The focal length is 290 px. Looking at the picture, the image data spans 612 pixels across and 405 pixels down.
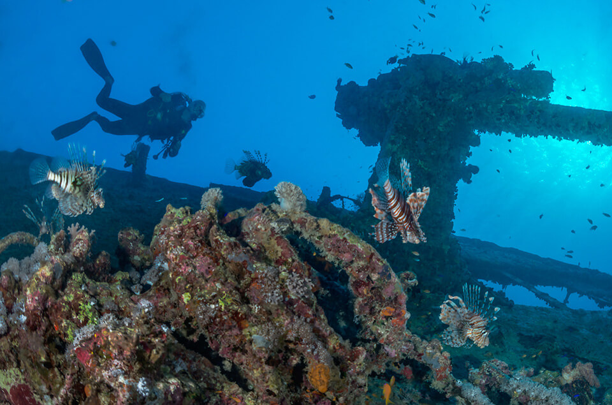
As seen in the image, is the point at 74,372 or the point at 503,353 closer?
the point at 74,372

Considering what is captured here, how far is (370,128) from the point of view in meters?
16.4

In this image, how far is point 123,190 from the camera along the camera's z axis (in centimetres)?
1084

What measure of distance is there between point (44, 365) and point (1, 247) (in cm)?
312

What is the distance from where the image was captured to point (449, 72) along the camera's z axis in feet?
41.0

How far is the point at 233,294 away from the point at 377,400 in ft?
7.85

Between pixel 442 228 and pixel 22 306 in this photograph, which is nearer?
pixel 22 306

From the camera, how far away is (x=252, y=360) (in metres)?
3.29

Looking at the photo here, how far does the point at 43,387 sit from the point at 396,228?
4.63m

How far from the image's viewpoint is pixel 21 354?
9.90ft

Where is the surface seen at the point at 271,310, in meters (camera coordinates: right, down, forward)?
(-0.41, 1.29, 3.50)

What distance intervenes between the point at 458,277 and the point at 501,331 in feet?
8.14

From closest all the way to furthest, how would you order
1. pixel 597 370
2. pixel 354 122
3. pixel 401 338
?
pixel 401 338 → pixel 597 370 → pixel 354 122

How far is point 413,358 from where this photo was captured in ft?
16.9

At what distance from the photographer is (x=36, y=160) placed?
421 centimetres

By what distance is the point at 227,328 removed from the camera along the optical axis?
133 inches

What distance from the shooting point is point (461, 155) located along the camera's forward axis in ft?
45.6

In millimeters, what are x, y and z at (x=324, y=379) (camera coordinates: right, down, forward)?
(209, 2041, 3377)

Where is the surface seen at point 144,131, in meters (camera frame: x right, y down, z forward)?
(-8.06, -3.53, 14.63)

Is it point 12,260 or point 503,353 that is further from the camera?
point 503,353

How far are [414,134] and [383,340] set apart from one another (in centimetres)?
920

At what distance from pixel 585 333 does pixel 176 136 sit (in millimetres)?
18253

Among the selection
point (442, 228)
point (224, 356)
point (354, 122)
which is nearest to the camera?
point (224, 356)
